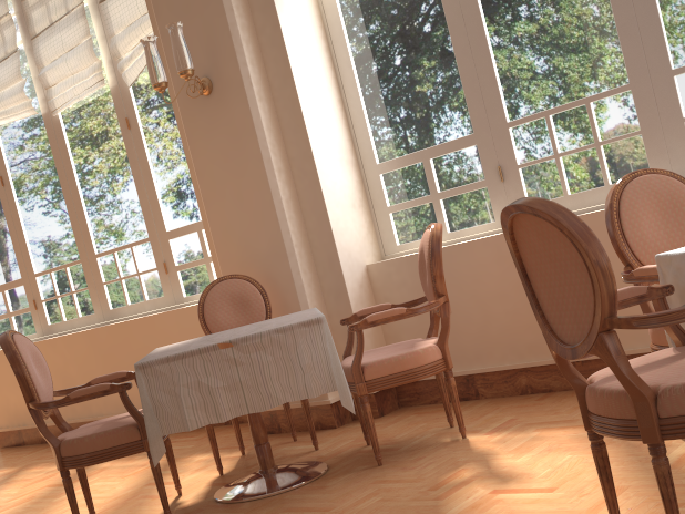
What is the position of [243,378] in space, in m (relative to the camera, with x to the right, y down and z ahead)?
(-0.39, 0.48, 3.87)

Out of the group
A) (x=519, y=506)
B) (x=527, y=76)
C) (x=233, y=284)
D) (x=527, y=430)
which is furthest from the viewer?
(x=233, y=284)

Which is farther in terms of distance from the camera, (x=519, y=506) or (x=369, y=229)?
(x=369, y=229)

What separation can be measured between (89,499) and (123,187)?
9.54ft

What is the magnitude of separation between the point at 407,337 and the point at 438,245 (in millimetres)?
1155

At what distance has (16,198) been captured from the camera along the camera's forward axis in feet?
25.1

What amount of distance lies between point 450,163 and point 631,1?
1.19 metres

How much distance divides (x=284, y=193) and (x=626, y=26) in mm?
1897

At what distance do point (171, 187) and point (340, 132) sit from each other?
1580mm

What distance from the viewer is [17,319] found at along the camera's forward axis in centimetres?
794

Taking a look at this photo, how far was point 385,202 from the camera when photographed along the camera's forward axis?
535 centimetres

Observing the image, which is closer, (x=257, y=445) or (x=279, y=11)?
(x=257, y=445)

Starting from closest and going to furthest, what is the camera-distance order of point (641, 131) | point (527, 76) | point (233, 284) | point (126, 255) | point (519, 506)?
point (519, 506)
point (641, 131)
point (527, 76)
point (233, 284)
point (126, 255)

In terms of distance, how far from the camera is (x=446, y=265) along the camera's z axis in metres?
4.99

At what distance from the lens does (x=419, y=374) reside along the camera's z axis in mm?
4079

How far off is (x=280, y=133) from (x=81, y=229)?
8.18 ft

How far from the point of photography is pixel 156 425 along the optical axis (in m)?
3.84

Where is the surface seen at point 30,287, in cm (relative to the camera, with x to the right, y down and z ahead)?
(-246, 24, 772)

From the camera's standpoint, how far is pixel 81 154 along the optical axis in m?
7.01

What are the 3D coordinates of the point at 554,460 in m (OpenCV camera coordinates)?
(0.76, 0.73, 3.49)

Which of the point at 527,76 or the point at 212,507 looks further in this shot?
the point at 527,76

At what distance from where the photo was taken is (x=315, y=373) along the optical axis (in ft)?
12.8

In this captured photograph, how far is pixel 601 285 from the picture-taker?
2201mm
